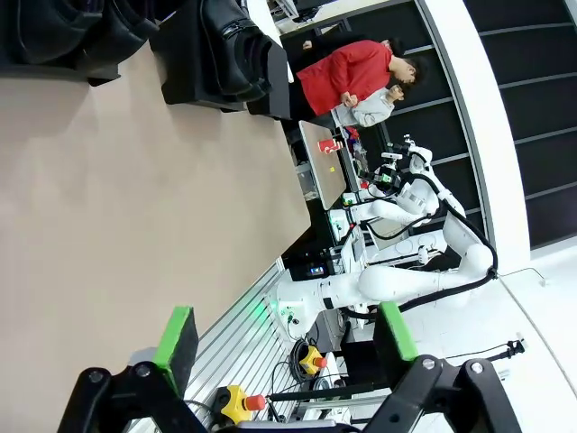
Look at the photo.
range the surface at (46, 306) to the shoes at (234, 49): 0.490 meters
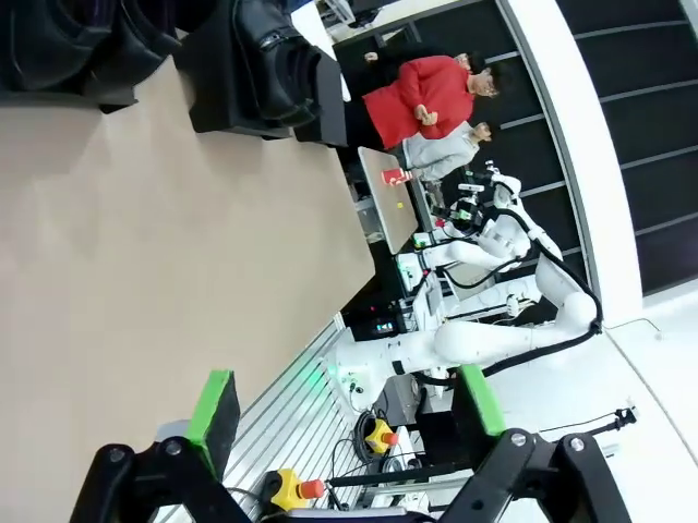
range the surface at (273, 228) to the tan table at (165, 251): 0.278 meters
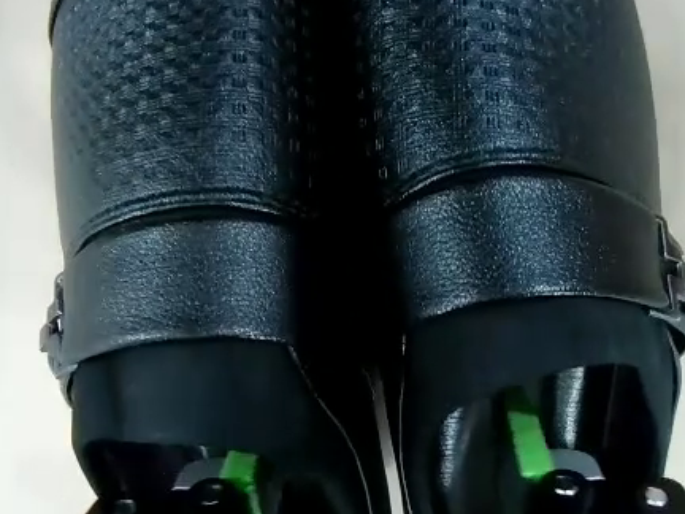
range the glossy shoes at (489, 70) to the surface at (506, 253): 0.036 meters
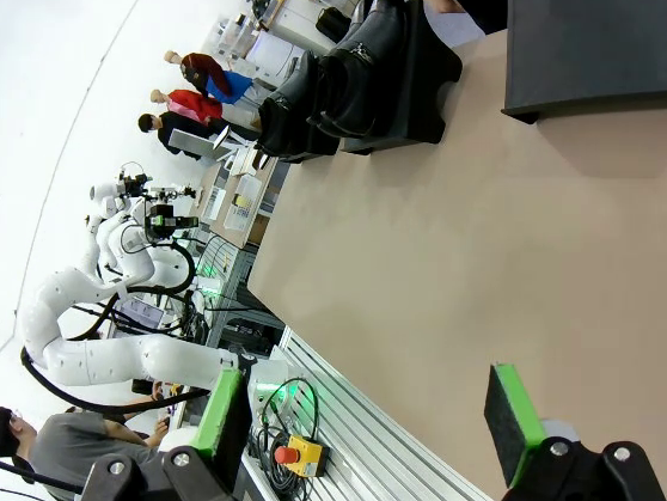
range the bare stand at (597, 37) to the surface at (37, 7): 3.680 meters
